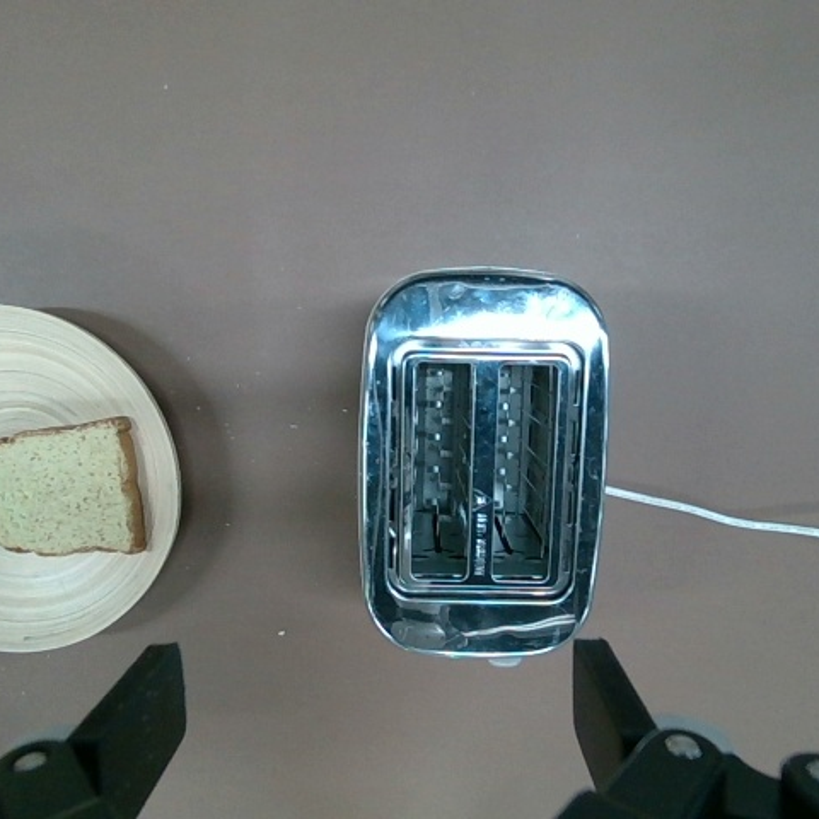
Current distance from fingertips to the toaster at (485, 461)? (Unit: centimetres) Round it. approx. 26 centimetres
